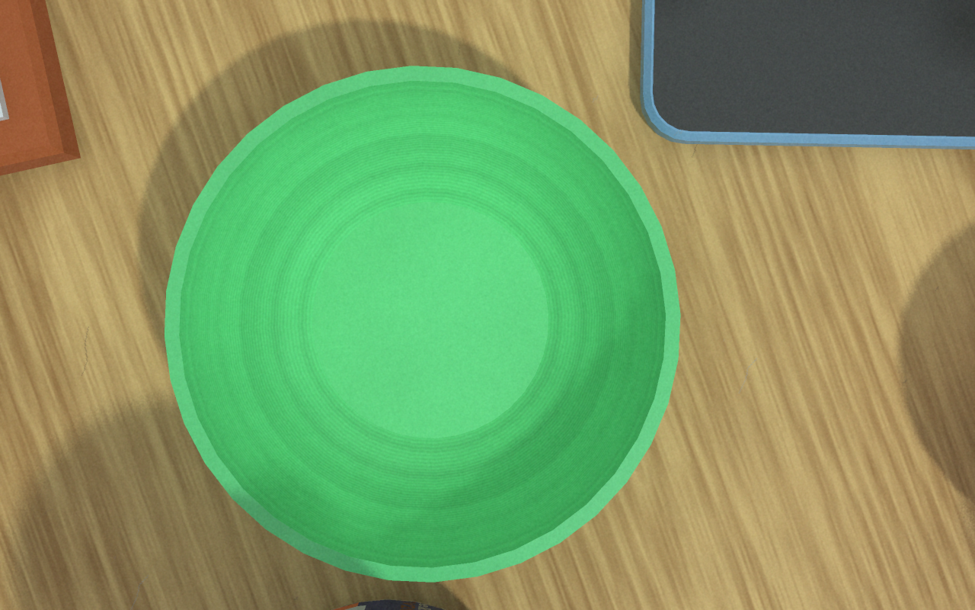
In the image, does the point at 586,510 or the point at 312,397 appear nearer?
the point at 586,510

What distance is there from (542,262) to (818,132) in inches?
2.72

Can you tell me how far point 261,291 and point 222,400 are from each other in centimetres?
2.7

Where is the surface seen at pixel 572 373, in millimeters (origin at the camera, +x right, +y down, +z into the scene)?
(19, 15, 246)

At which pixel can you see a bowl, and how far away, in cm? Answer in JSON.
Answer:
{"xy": [422, 323], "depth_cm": 25.1}

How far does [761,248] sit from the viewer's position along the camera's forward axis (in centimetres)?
25.5

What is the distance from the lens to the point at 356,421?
0.822 feet

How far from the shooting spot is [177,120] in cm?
25.5

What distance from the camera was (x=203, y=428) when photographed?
0.221 m

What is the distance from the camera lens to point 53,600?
25.7cm

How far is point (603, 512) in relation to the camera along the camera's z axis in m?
0.256

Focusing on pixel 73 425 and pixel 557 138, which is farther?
pixel 73 425

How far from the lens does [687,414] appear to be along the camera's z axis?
256 mm

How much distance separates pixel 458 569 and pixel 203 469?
0.236ft

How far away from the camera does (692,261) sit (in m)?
0.255

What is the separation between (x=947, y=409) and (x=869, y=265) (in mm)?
39

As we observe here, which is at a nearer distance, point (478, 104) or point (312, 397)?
point (478, 104)

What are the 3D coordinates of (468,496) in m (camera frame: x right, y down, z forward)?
(-0.004, 0.043, 0.241)
